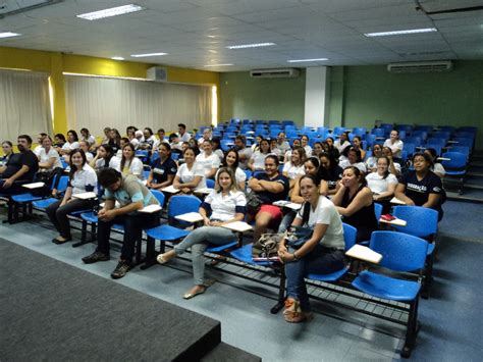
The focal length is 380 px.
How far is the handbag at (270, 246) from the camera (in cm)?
316.6
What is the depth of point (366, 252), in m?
2.701
